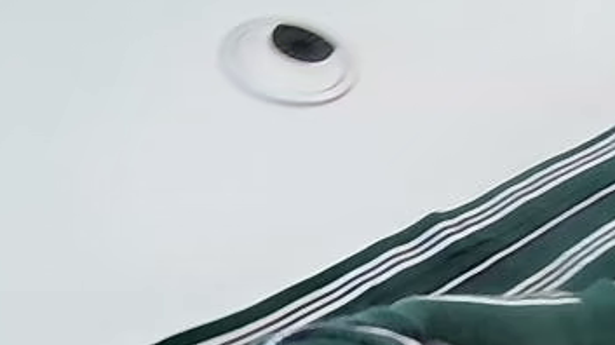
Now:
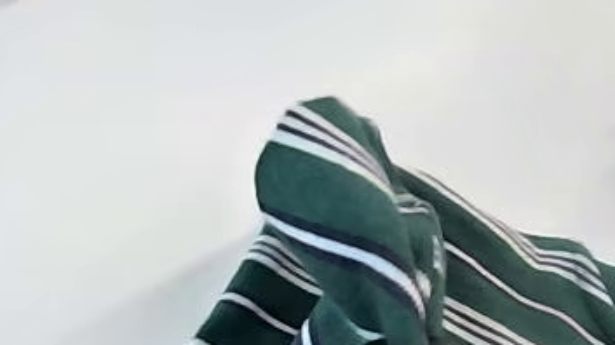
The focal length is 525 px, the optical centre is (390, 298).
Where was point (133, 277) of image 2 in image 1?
hidden
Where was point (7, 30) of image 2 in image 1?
[345, 123]
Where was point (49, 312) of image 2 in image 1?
hidden
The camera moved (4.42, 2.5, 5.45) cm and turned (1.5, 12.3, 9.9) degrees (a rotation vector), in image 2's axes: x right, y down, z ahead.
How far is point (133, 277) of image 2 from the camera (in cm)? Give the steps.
Match in image 1: hidden, so can't triangulate
Depth by eye ~ 13.8 cm
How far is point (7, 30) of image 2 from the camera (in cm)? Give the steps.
Match in image 1: (345, 123)
Lens distortion: small
With the camera's turn undone = (345, 123) rotated by (-1.5, -12.3, -9.9) degrees = (199, 151)
Parallax in x = 199 - 7 = 192 px
Pixels from centre = 199 - 390 = -191 px
Depth = (focal length * move right - pixels from centre * move ahead) / parallax = (525 * 4.42 - (-191) * 5.45) / 192 = (2320.5 - (-1040.95)) / 192 = 3361.45 / 192 = 17.5 cm
